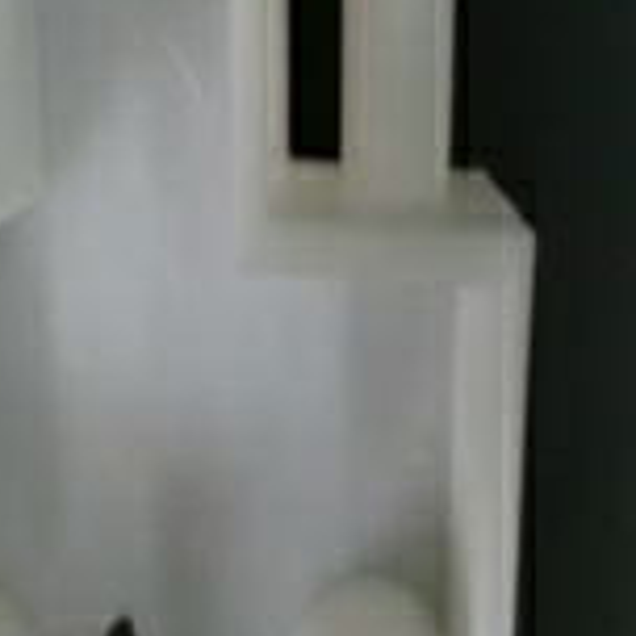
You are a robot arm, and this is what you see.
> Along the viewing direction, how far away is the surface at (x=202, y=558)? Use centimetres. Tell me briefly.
Estimated at 11.0 cm.
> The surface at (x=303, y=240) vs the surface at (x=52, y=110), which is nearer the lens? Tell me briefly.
The surface at (x=303, y=240) sits closer.
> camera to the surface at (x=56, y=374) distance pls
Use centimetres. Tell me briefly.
10.7 cm, roughly.
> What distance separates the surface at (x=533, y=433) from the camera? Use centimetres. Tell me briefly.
I'd estimate 10.7 cm.
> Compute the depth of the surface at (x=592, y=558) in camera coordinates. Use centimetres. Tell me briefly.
11.0 cm or so.
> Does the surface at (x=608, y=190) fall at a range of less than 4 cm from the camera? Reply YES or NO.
NO
